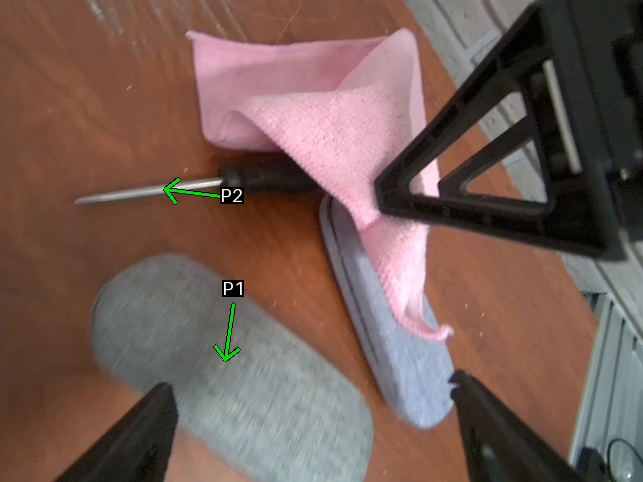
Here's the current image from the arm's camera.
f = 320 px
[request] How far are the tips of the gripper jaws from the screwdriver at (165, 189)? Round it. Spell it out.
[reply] fourteen centimetres
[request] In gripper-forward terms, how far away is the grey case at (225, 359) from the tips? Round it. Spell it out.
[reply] four centimetres
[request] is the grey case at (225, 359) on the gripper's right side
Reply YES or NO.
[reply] NO
